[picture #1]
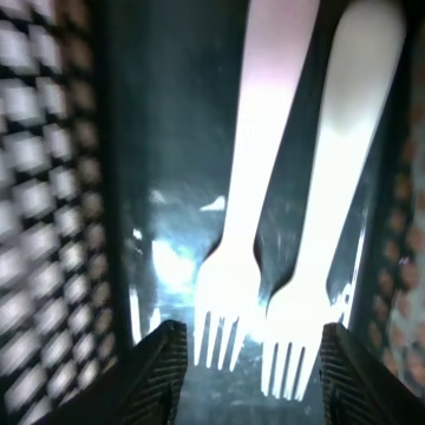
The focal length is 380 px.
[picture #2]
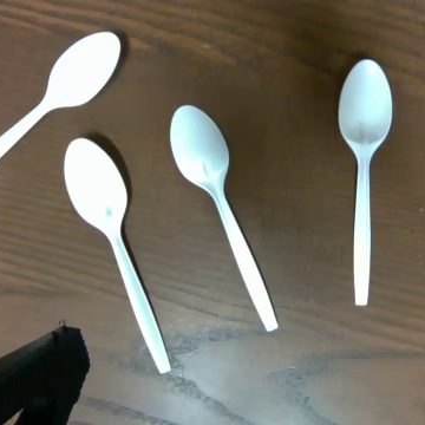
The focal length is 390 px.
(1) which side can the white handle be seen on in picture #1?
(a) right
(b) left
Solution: (a) right
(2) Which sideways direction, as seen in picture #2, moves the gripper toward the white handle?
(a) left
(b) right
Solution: (a) left
